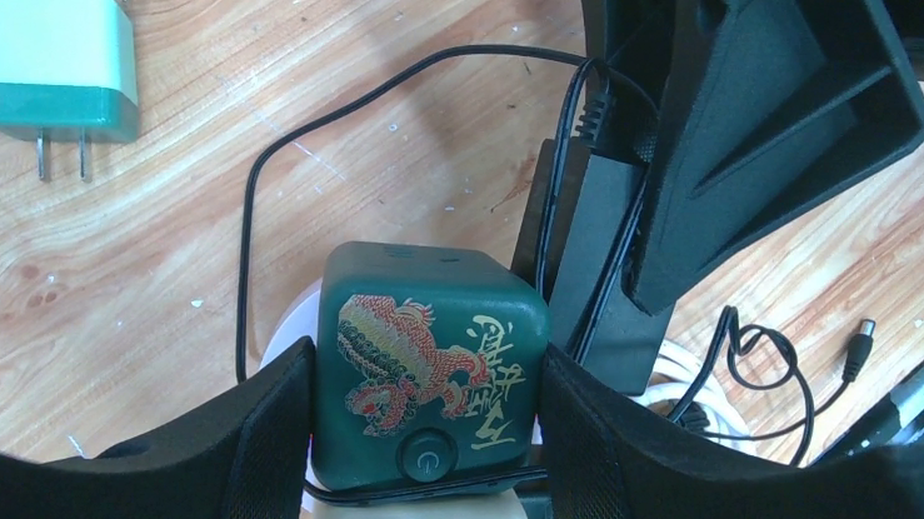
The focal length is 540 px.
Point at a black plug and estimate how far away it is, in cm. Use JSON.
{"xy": [859, 347], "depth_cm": 26.8}
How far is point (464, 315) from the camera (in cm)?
12.8
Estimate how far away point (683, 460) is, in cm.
6.7
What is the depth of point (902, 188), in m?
0.276
